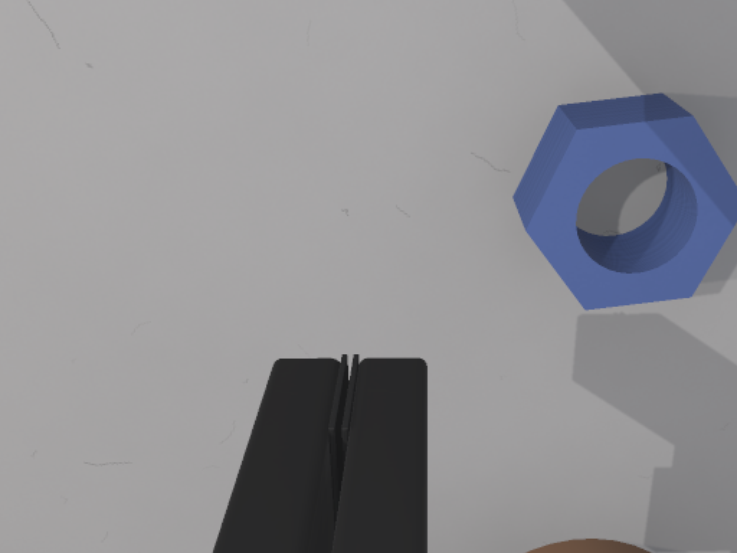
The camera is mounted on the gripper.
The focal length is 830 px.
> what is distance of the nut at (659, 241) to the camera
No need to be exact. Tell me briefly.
The camera is 172mm from the nut at (659, 241).
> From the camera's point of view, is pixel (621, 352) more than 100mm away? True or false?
true
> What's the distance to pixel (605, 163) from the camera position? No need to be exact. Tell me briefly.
It's 156mm away.
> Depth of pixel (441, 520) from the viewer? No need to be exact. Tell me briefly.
That's 219mm.
